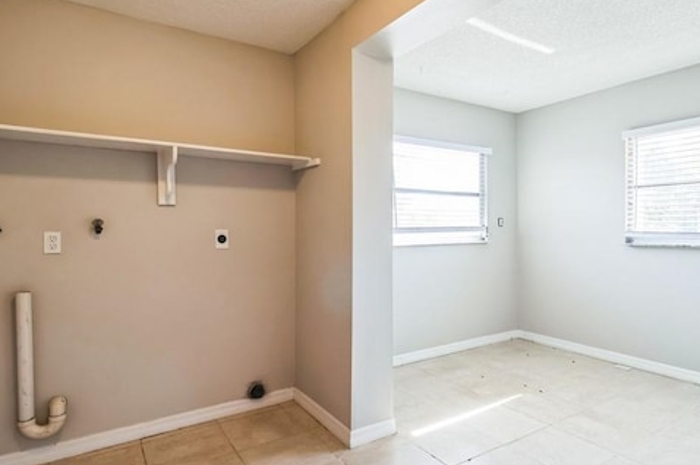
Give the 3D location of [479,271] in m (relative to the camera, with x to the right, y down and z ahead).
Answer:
(1.34, 0.40, 4.32)

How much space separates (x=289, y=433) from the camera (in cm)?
261

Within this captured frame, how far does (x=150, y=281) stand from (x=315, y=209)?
3.47 ft

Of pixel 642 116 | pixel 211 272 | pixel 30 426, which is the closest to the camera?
pixel 30 426

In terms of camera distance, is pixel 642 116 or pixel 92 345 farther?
pixel 642 116

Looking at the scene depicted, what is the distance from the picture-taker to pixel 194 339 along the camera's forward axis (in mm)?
2774

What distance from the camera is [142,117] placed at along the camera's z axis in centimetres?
265

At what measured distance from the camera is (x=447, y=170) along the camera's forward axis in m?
4.10

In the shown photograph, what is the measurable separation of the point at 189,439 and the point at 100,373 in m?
0.62

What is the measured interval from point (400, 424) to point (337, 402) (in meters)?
0.45

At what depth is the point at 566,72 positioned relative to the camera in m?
3.35

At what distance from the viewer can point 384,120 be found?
252 cm

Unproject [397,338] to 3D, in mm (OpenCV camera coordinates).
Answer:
(436, 947, 3811)

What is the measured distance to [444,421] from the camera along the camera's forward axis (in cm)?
269

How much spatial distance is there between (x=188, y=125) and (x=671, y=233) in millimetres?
3714

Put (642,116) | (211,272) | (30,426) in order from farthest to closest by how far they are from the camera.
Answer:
(642,116) → (211,272) → (30,426)

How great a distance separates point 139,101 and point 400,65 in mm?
1820

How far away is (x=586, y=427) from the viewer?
2521 mm

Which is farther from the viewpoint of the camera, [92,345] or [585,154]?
[585,154]

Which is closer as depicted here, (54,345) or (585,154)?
(54,345)

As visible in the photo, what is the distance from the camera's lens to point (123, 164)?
2583 mm

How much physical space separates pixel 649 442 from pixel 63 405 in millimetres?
3200

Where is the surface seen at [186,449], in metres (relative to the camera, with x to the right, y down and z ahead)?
(-0.89, 1.21, 2.47)
